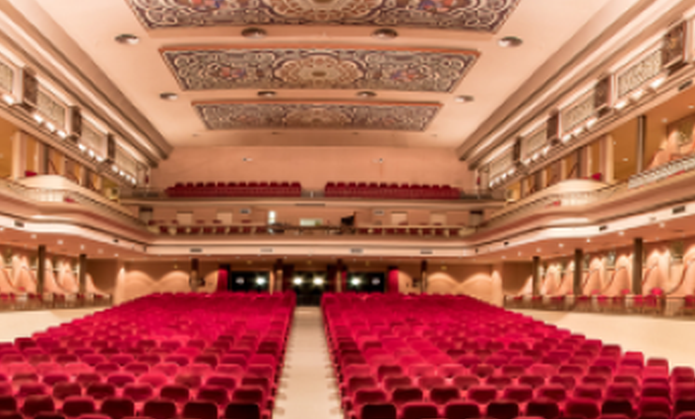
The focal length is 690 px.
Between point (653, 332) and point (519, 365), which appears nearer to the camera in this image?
point (519, 365)

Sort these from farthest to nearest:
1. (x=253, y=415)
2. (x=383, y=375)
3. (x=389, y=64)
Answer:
(x=389, y=64)
(x=383, y=375)
(x=253, y=415)

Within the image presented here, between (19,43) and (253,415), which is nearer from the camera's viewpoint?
(253,415)

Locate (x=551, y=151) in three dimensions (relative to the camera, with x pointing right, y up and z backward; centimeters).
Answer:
(756, 218, -2624)

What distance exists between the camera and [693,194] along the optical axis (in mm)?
16101

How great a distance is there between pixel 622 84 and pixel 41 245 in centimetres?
2031

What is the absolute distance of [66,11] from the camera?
1763cm

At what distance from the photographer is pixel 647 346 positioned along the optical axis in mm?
16577

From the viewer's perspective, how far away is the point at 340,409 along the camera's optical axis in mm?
10098

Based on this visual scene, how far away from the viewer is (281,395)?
11153mm

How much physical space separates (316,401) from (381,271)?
26014mm

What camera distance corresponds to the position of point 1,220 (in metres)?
18.8

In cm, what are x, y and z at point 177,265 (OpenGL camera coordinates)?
(-899, -292, -3609)

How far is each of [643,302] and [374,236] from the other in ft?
53.1

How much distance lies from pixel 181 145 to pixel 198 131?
3.66 meters

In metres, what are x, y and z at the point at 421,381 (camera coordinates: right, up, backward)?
(0.95, -2.24, -9.14)

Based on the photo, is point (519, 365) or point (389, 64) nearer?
point (519, 365)

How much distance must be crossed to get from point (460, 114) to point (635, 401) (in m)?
22.1

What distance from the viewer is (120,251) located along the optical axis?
2879 cm

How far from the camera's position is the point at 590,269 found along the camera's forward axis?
27648 millimetres

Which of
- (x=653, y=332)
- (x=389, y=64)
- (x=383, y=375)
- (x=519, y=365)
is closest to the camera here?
(x=383, y=375)

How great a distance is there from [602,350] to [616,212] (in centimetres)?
720

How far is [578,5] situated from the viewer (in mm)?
17554
